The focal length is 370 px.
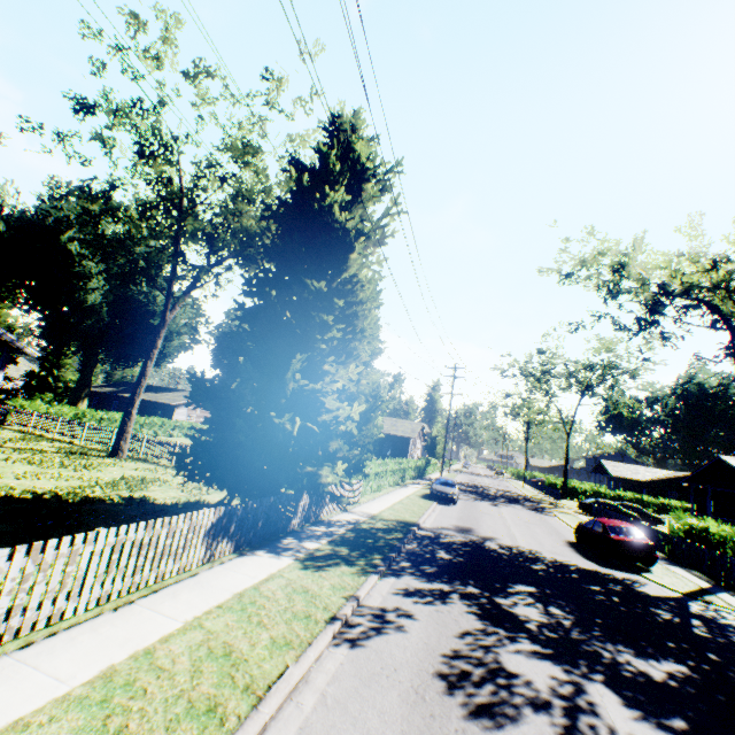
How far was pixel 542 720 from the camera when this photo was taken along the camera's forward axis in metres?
5.21

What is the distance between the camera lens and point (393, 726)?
465cm

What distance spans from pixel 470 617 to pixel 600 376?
156ft

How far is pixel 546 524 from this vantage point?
955 inches

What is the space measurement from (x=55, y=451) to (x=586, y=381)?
51579 mm

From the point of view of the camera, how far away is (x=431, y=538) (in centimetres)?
1496

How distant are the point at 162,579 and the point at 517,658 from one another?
23.1 feet

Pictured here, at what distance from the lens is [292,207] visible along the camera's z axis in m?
12.5

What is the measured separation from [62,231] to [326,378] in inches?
1667

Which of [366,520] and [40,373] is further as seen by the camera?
[40,373]

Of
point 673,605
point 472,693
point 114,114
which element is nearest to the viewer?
point 472,693

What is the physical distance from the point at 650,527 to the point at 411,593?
2044 centimetres

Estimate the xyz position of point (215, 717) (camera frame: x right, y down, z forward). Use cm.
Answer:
(-173, 397, 418)

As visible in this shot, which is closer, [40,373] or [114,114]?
[114,114]

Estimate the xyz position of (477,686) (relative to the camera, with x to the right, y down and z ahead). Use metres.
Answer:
(1.72, 4.99, 5.75)

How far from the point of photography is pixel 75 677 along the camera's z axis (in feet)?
14.5

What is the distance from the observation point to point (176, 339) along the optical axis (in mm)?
41656

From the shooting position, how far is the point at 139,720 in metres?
3.96

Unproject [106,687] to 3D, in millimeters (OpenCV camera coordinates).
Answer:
(-3077, 3767, 4328)

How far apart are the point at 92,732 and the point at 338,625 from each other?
384 centimetres

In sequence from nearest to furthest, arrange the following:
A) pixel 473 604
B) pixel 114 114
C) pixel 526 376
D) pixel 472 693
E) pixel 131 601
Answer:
pixel 472 693, pixel 131 601, pixel 473 604, pixel 114 114, pixel 526 376

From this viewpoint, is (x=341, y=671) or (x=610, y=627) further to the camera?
(x=610, y=627)

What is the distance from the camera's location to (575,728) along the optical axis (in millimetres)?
5164
